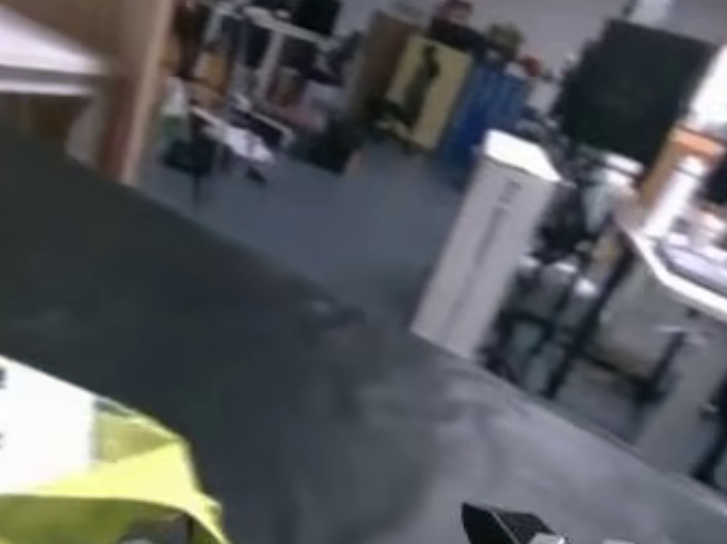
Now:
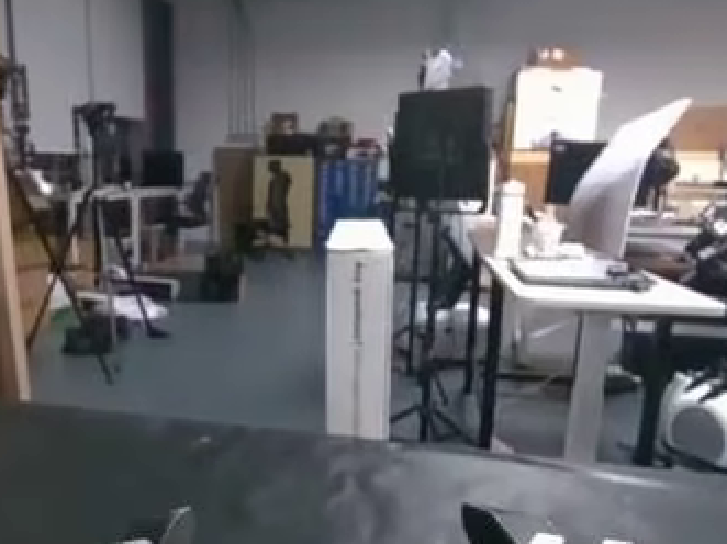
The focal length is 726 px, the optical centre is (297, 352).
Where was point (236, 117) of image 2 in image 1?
out of view
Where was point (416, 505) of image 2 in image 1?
[531, 463]
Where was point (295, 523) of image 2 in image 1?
[404, 435]
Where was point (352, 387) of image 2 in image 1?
[452, 306]
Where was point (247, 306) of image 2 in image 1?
[352, 183]
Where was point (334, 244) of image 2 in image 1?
[495, 153]
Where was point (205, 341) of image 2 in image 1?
[299, 203]
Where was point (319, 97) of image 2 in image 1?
out of view
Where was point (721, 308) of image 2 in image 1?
out of view
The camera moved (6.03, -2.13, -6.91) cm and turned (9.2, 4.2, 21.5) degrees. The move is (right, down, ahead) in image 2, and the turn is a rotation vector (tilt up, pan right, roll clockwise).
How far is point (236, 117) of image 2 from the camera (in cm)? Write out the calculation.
In image 1: out of view, so can't triangulate
Depth ≈ 731.7 cm
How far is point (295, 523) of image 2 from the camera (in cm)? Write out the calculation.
In image 1: (404, 435)
Lens distortion: small
Corrected for the turn = (404, 435) rotated by (-9.2, -4.2, -21.5) degrees = (399, 516)
Parallax in x = 399 − 295 = 104 px
Pixels from centre = 399 − 297 = 102 px
Depth = (focal length × move right − pixels from centre × move ahead) ÷ parallax = (726 × 6.03 − 102 × (-6.91)) ÷ 104 = (4377.78 − (-704.82)) ÷ 104 = 5082.6 ÷ 104 = 48.9 cm
